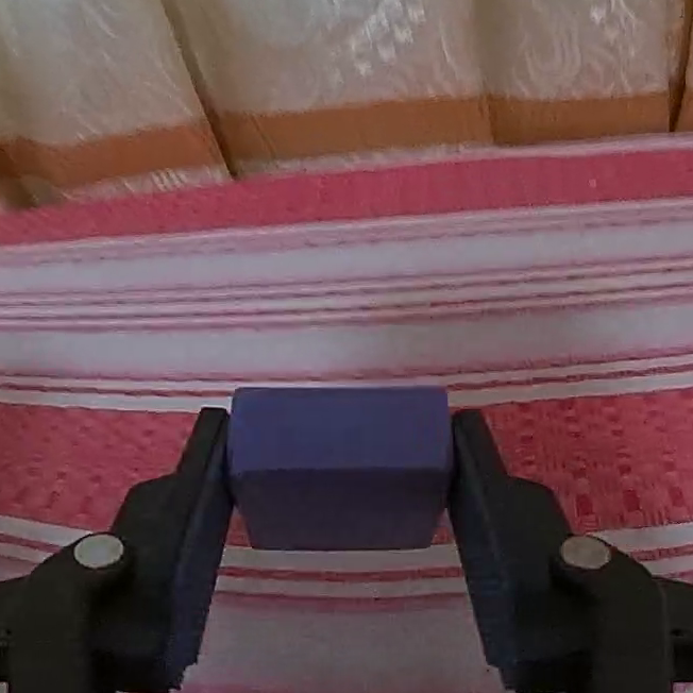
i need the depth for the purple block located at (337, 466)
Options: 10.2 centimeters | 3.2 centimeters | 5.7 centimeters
10.2 centimeters
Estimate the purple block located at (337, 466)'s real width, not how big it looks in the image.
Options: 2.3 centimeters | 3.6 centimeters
3.6 centimeters
